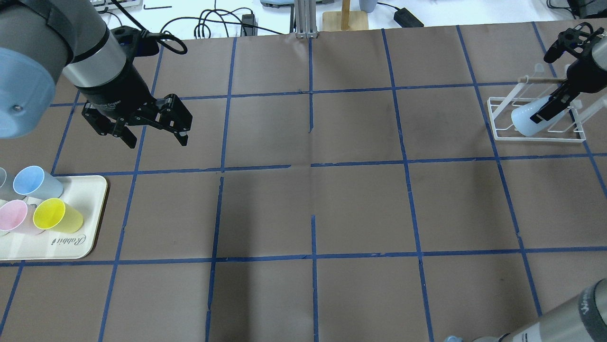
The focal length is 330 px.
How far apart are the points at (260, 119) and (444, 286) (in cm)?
63.4
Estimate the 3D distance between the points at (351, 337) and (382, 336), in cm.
6.7
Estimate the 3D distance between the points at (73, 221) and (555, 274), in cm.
113.5
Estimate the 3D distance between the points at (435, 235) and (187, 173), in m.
0.655
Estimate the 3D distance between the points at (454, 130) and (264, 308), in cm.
66.9
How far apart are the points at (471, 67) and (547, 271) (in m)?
0.586
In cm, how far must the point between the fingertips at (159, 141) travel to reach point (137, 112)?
9.5
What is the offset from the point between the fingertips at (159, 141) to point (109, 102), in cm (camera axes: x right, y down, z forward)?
-0.2, -3.7, -14.2
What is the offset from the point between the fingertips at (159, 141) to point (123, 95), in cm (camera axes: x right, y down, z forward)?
1.5, -4.8, -14.1
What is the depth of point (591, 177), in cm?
83.1
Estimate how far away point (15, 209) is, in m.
0.819
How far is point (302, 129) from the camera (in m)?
0.932
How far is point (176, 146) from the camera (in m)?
0.937
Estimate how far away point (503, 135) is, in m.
0.887
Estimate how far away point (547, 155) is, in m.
0.863
